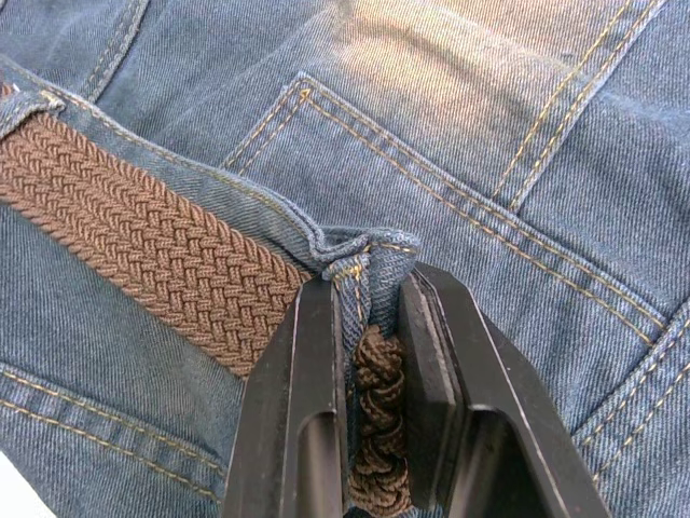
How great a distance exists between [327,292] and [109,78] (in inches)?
5.57

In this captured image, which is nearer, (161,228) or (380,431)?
(380,431)

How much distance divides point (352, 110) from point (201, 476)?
0.11 metres

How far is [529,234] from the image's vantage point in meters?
0.12

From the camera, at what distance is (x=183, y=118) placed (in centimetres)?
14.6

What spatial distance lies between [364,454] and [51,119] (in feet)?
0.43

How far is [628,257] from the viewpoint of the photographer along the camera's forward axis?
0.11 metres

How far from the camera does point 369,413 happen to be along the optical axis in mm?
72

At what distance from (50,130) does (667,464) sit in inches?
7.12

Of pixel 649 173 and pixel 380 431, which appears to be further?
pixel 649 173

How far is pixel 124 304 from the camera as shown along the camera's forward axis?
0.12 m

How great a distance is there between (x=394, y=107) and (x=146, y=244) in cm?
8.7

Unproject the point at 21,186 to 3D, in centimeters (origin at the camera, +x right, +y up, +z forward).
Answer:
(-9.2, 2.0, 11.9)

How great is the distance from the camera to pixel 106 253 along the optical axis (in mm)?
107

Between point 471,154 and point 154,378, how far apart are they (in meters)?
0.11

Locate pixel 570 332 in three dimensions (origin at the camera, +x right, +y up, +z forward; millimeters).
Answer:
(56, -19, 103)

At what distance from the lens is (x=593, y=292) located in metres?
0.11

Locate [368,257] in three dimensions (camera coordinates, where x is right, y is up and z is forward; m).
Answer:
(0.005, 0.000, 0.082)

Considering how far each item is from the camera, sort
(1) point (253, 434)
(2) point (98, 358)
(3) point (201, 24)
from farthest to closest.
(3) point (201, 24) → (2) point (98, 358) → (1) point (253, 434)

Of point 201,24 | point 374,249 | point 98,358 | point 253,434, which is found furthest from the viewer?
point 201,24

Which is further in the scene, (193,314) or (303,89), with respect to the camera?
(303,89)

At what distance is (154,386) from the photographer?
4.34 inches

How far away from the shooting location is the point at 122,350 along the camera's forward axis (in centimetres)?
11.4
